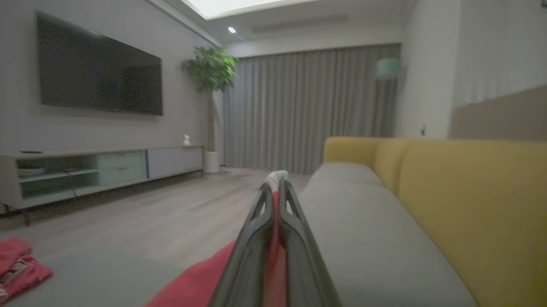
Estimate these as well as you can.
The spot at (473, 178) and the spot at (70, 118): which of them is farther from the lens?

the spot at (70, 118)

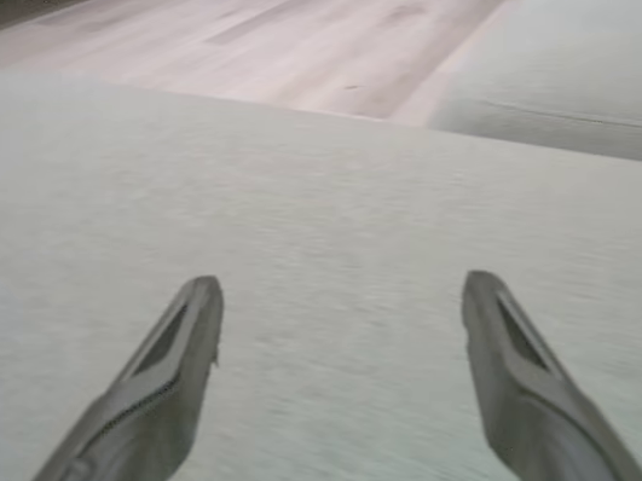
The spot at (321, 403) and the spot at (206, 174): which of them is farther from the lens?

the spot at (206, 174)

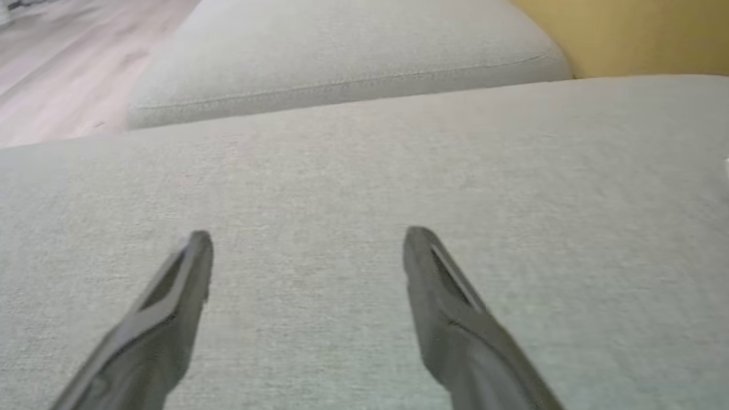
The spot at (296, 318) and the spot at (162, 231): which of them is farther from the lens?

the spot at (162, 231)

